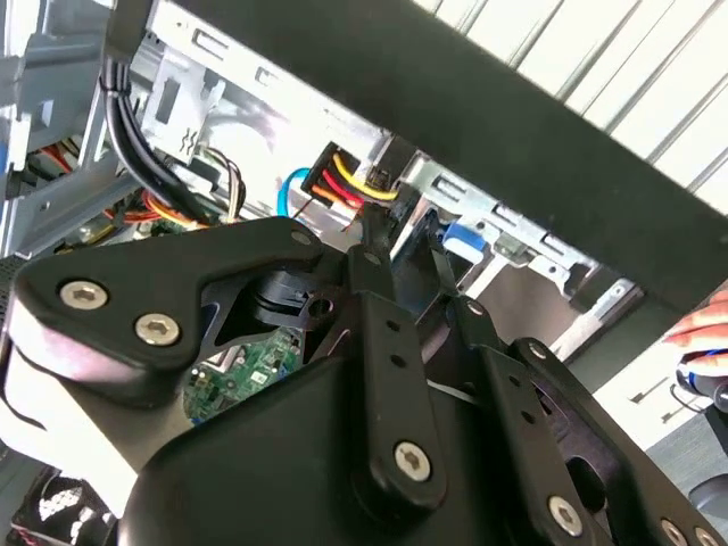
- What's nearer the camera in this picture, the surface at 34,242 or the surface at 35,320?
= surface at 35,320
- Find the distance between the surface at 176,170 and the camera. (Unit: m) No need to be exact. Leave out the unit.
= 0.33
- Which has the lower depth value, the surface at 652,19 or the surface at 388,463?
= surface at 388,463
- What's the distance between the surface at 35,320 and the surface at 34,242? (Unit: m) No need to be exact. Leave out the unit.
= 0.19
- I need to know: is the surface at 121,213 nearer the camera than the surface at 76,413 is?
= No
